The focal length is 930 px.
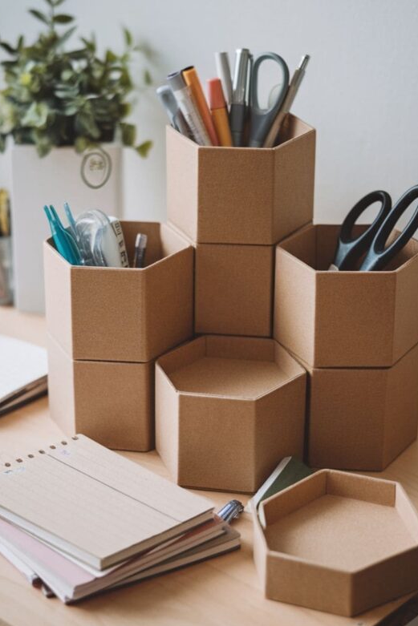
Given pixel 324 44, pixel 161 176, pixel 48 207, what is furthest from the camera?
pixel 161 176

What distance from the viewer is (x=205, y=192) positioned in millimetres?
812

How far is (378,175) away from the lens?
104 cm

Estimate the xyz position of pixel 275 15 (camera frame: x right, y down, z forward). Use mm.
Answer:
(76, -341, 1067)

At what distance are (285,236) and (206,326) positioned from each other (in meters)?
0.11

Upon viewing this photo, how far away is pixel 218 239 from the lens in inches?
32.5

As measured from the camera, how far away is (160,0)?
3.82 feet

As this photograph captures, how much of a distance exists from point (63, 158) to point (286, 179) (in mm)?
358

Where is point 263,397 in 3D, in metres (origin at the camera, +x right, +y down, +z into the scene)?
(0.04, 0.07, 0.73)

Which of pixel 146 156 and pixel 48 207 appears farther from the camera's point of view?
pixel 146 156

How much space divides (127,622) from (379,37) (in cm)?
67

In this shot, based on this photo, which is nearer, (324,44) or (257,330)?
(257,330)

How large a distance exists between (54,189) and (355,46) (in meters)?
0.38

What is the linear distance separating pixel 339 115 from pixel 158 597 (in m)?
0.62

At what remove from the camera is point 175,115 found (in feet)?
2.80

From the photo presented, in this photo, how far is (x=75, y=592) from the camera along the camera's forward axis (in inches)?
24.6

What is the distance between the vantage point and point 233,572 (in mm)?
671

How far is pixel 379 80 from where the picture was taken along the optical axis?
101 centimetres

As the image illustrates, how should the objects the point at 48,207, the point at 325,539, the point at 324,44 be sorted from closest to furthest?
the point at 325,539 < the point at 48,207 < the point at 324,44

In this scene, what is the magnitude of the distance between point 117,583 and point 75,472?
12 centimetres

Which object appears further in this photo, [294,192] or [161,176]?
[161,176]

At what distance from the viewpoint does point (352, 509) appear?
72 cm

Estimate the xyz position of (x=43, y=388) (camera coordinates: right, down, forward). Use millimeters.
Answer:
(-169, 77, 947)
